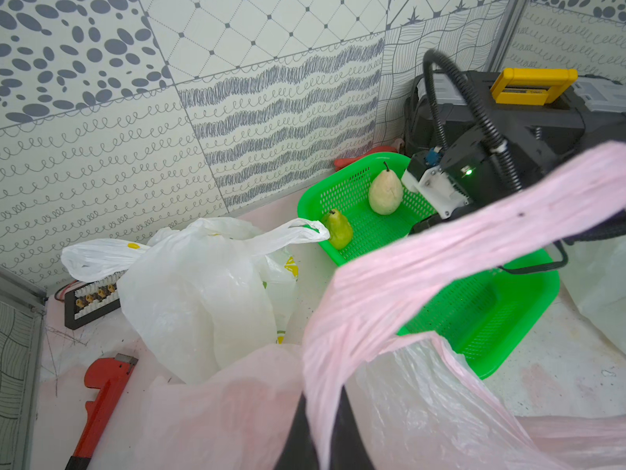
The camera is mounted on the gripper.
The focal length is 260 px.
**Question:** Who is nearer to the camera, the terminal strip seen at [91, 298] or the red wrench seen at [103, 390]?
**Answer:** The red wrench.

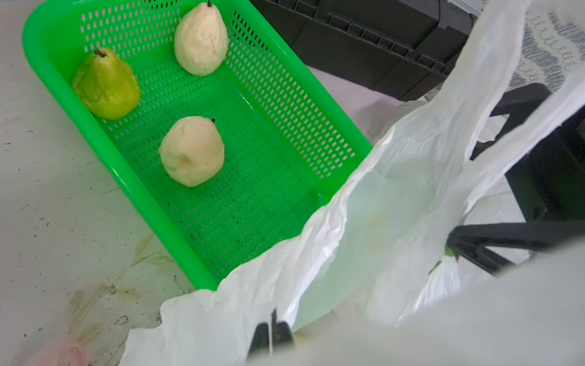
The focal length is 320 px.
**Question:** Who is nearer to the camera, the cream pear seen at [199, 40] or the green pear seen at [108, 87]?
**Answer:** The green pear.

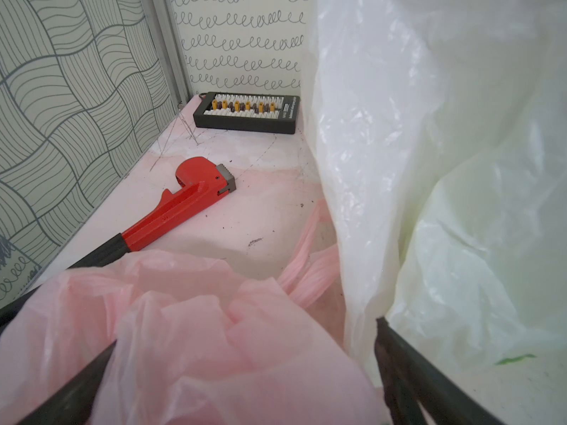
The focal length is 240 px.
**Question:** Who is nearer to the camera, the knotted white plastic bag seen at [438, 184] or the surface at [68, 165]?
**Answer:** The knotted white plastic bag seen at [438, 184].

